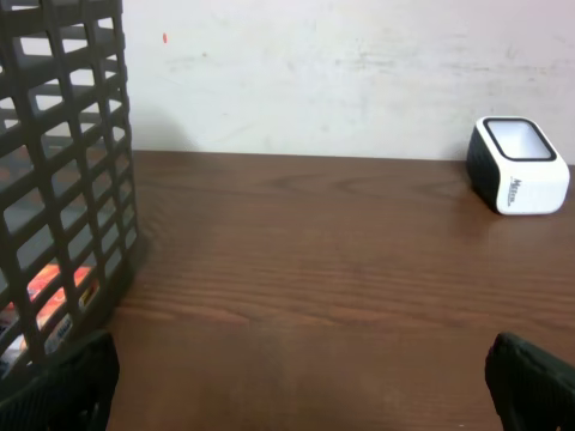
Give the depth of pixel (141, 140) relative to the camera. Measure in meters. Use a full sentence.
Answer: The range from the camera to pixel (141, 140) is 0.611m.
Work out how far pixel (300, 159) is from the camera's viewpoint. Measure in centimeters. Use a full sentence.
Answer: The range from the camera to pixel (300, 159) is 59.4cm.
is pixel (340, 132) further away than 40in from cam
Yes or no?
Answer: No.
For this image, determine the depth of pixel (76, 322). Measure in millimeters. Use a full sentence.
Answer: The distance between the lens and pixel (76, 322) is 268mm.
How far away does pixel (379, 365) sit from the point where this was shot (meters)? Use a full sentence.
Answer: Pixel (379, 365) appears at a camera distance of 0.285m.
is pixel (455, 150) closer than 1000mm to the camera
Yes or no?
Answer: Yes.
